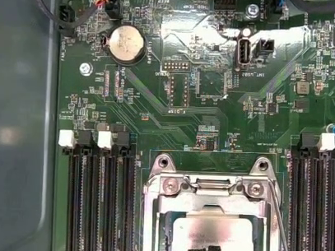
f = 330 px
Point (208, 139) and point (14, 119): which is further from the camera?
Point (208, 139).

If I'm looking through this camera, how far away is point (49, 54)?
187mm.

What distance separates point (319, 213) from the cpu cover at (205, 190)?
64mm.

